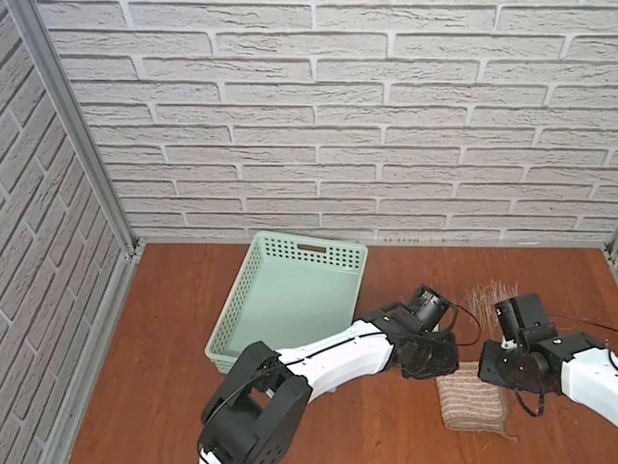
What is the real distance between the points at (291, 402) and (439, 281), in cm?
69.9
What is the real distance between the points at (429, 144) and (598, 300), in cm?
50.8
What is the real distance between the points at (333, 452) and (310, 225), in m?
0.55
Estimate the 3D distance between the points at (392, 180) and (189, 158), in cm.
43.9
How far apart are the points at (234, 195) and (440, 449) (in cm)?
70.5
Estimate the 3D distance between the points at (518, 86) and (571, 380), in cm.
60.8
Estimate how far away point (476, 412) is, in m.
0.94
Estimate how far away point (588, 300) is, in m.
1.13
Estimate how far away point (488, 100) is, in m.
0.99
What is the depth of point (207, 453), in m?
0.59
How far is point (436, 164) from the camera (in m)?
1.10
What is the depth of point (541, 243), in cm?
126.5
